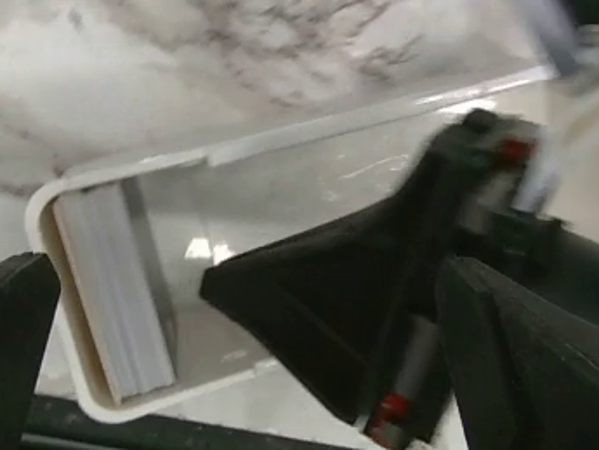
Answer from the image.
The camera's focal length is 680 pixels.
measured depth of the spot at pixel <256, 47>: 307 mm
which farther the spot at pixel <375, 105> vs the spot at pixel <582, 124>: the spot at pixel <375, 105>
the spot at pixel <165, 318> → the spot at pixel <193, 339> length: 21 mm
